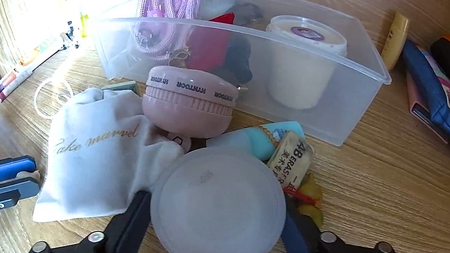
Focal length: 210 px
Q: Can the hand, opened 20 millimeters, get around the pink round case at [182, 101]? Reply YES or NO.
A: NO
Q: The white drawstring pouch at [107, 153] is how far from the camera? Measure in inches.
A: The white drawstring pouch at [107, 153] sits about 4.1 inches away.
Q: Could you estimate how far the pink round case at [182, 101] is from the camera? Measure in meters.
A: I'd estimate 0.113 meters.
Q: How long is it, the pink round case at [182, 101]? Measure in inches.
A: Roughly 2.2 inches at its longest.
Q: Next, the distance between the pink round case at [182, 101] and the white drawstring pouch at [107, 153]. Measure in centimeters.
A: About 5.1 centimeters apart.
